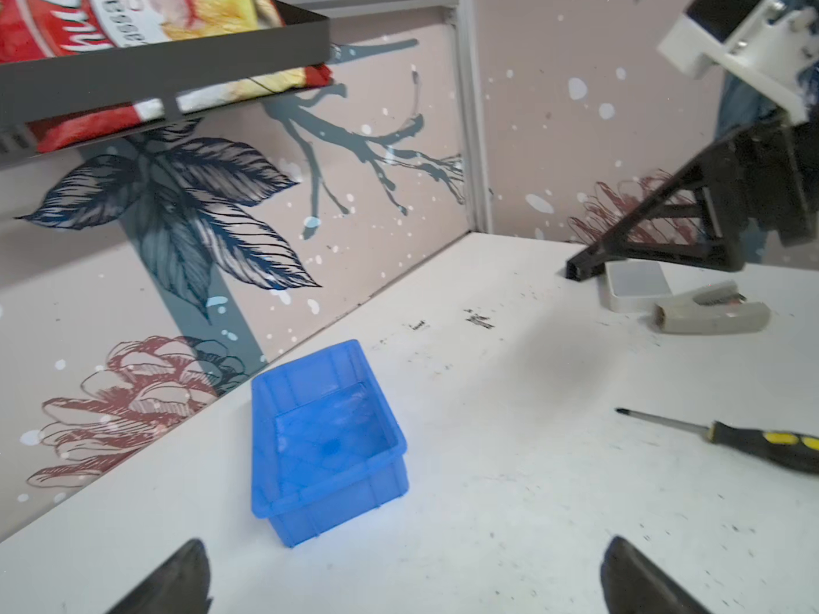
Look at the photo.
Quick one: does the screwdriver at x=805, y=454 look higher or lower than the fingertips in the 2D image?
The screwdriver at x=805, y=454 is higher in the 2D image.

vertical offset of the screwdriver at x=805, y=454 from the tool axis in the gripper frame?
For the arm to point straight at the screwdriver at x=805, y=454, its up/down shift in the tool frame is 0.120 m down.

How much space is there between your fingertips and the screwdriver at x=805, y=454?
The screwdriver at x=805, y=454 sits 0.363 m from the gripper's fingertips.

